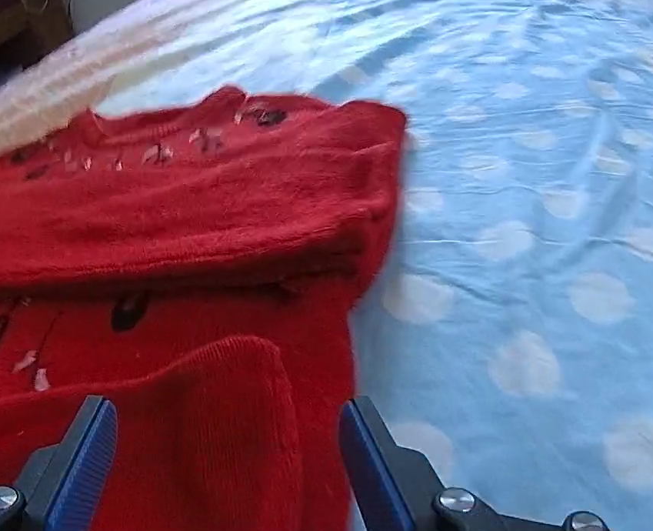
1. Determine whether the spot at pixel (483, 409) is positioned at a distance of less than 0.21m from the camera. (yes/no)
Yes.
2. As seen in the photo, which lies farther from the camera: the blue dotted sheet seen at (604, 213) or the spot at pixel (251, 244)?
The blue dotted sheet seen at (604, 213).
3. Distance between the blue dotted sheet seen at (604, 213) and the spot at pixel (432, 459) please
0.167m.
